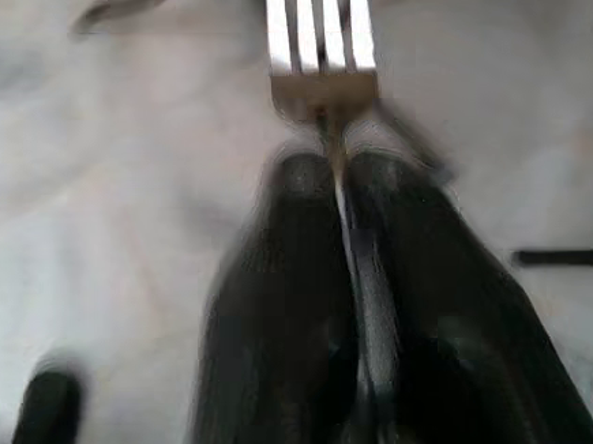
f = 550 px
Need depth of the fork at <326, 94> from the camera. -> 11.0 cm, roughly.
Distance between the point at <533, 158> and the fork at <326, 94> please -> Close to 79.0 cm.
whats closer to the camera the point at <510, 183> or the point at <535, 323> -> The point at <535, 323> is closer.
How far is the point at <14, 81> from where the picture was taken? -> The point at <14, 81> sits about 86.7 cm away.
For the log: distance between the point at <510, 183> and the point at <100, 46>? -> Somewhere around 67.4 cm.
